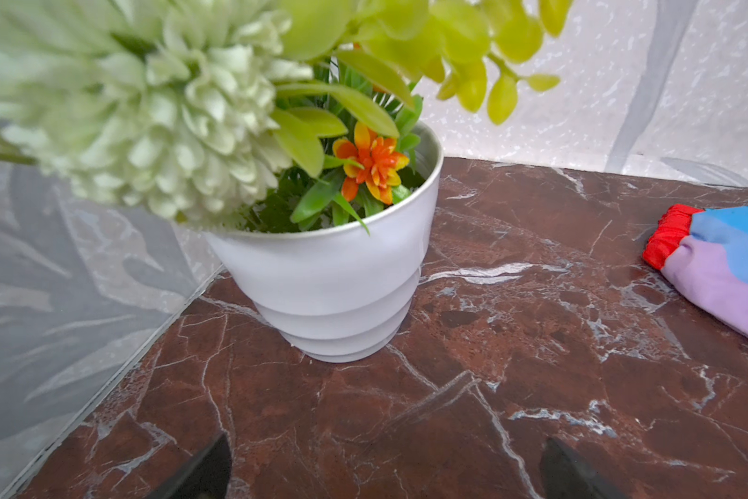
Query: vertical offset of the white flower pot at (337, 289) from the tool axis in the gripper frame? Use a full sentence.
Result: In the tool frame, the up-or-down offset from the tool line to the white flower pot at (337, 289) is 2.0 centimeters up.
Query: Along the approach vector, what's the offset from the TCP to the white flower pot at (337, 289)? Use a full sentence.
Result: Ignoring sideways offset, the white flower pot at (337, 289) is ahead of the fingertips along the gripper's axis by 6.3 centimeters.
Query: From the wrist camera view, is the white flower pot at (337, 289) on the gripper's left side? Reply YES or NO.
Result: YES
